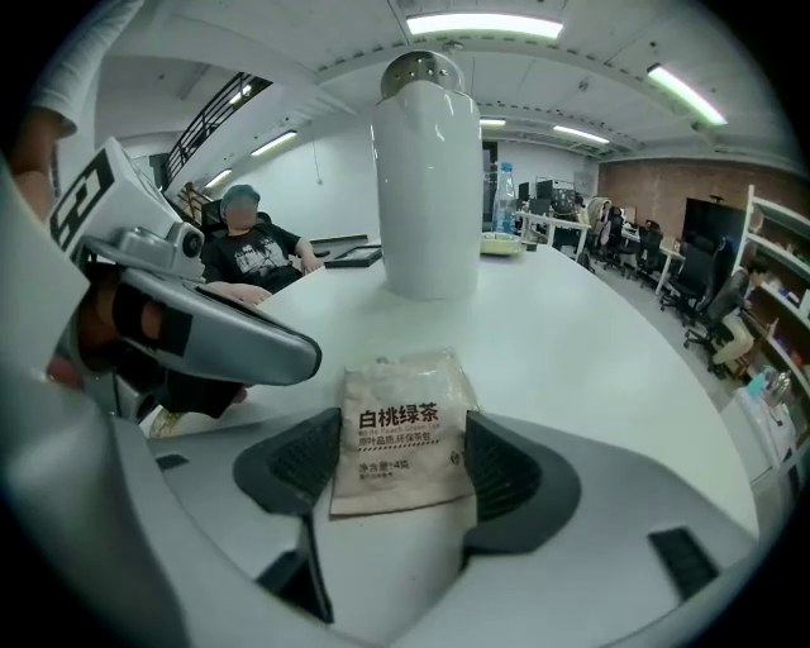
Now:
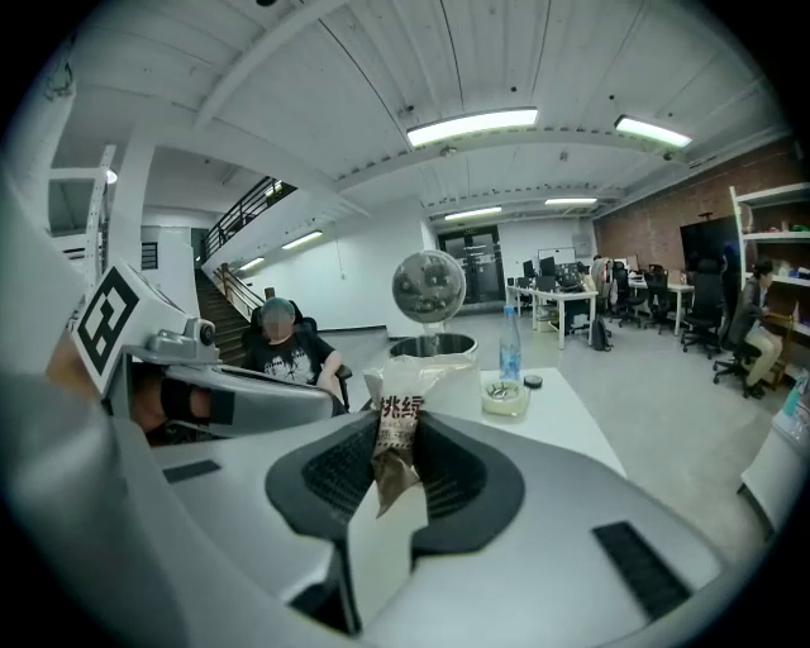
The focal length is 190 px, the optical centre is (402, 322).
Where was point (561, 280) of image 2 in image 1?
[556, 205]
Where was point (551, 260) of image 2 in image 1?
[549, 183]
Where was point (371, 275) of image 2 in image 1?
[351, 179]
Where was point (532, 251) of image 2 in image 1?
[530, 176]
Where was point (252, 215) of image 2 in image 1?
[216, 124]
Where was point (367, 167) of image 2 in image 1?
[355, 58]
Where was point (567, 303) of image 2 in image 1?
[558, 230]
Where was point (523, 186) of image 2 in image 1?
[532, 105]
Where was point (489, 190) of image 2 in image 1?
[493, 101]
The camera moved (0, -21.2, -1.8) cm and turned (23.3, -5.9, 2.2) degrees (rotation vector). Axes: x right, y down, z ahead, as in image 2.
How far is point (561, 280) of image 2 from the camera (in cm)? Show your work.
Match in image 1: (556, 205)
Lens distortion: too large to triangulate
Estimated depth: about 221.0 cm
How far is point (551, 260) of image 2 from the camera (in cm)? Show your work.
Match in image 1: (549, 183)
Lens distortion: too large to triangulate
Estimated depth: about 236.5 cm
